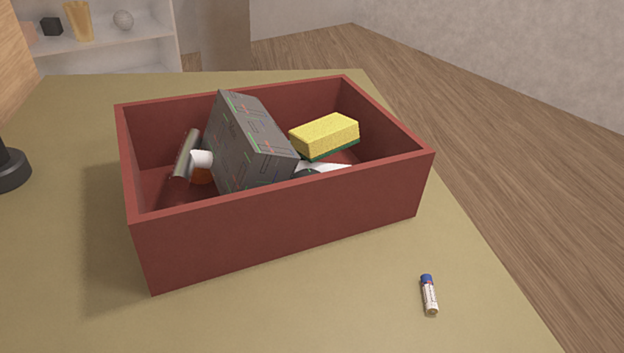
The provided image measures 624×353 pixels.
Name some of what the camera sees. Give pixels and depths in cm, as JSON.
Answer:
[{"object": "box", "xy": [246, 145], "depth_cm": 45.2}, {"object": "sponge", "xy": [324, 137], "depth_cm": 54.3}, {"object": "battery", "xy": [429, 294], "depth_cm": 46.5}]

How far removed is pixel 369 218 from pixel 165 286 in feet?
0.906

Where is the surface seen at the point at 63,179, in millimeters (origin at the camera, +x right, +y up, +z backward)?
(-389, -4, -608)

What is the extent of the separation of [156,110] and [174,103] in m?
0.029

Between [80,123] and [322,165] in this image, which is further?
[80,123]

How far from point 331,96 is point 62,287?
494mm

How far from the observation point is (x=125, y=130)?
51.0 centimetres

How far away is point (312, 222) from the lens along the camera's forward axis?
49.6 cm

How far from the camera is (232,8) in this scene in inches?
75.34

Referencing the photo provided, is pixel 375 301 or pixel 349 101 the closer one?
pixel 375 301

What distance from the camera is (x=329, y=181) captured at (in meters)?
0.463

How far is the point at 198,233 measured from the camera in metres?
0.425

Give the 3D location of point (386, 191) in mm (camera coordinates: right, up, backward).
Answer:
(101, -20, -523)

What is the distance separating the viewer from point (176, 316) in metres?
0.437

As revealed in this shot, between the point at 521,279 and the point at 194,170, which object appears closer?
the point at 194,170

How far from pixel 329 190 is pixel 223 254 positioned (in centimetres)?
14.8

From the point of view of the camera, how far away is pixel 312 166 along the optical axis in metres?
0.561

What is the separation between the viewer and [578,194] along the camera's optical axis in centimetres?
203.9
